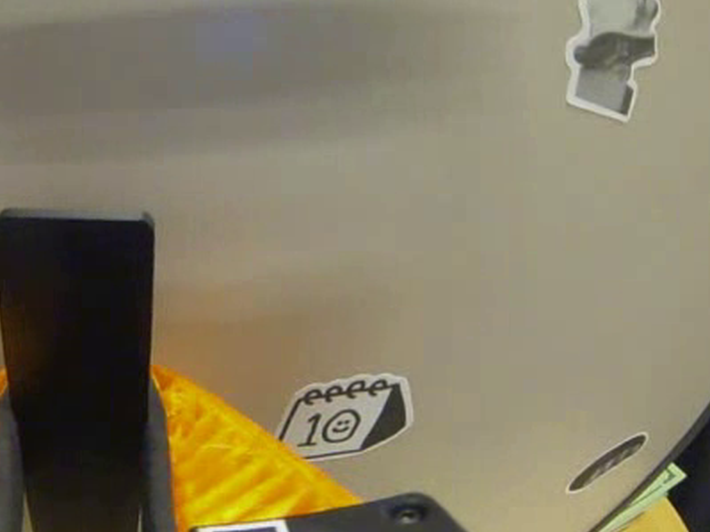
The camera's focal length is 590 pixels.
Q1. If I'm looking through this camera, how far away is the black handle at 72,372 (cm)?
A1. 10.0

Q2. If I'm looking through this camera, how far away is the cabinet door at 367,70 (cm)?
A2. 12.4

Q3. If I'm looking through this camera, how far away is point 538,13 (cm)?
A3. 13.5

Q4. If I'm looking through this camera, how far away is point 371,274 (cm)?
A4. 14.9

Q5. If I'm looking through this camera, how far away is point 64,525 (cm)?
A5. 12.1

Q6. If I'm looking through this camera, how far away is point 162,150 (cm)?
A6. 11.9

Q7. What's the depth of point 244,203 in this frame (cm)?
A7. 12.9

